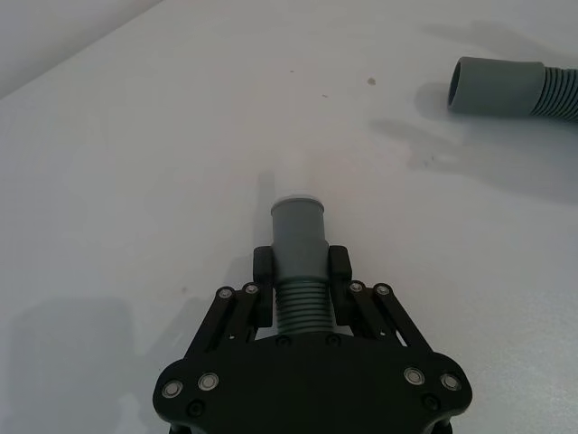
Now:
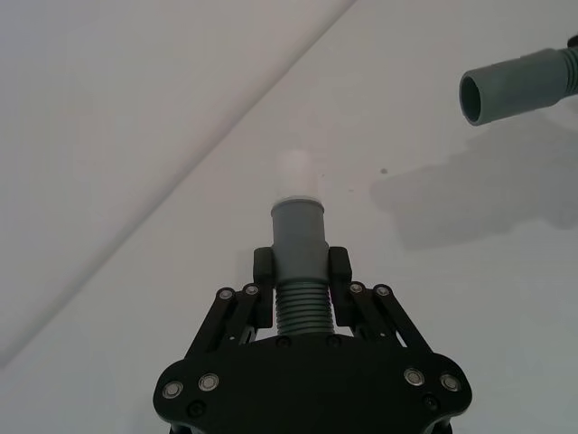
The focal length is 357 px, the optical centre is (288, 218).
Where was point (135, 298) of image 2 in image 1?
[16, 191]
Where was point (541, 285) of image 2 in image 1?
[527, 246]
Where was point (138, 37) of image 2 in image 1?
out of view
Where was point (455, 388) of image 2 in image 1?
on the gripper
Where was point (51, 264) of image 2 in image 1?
out of view
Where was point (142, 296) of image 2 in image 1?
[26, 189]
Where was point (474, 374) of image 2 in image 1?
[442, 337]
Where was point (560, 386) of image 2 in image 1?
[532, 359]
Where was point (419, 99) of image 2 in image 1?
[423, 17]
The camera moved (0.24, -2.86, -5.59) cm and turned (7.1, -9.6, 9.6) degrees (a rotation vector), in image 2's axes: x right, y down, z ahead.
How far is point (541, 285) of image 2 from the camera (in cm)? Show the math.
Match in image 1: (527, 246)
Lens distortion: small
Corrected for the turn = (527, 246) rotated by (-7.1, 9.6, -9.6) degrees = (635, 246)
Disparity in x = 635 − 541 = 94 px
Pixels from centre = 635 − 288 = 347 px
Depth = (focal length × move right − pixels from centre × move ahead) / disparity = (357 × 0.24 − 347 × (-5.59)) / 94 = (85.68 − (-1939.73)) / 94 = 2025.41 / 94 = 21.5 cm
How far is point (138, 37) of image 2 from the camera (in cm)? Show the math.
Match in image 1: out of view, so can't triangulate
Depth by eye ≈ 31.4 cm
